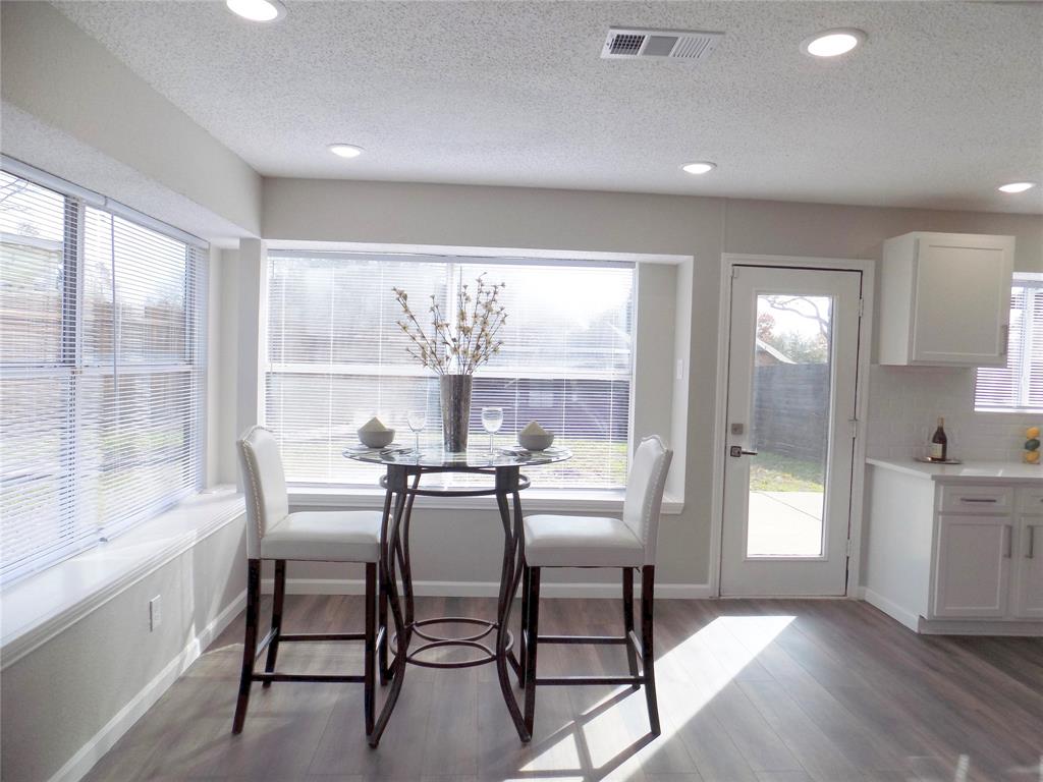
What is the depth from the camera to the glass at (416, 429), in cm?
254.6
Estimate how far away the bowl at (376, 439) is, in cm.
275.1
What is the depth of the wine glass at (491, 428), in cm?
271.7
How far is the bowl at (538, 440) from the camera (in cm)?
278.6
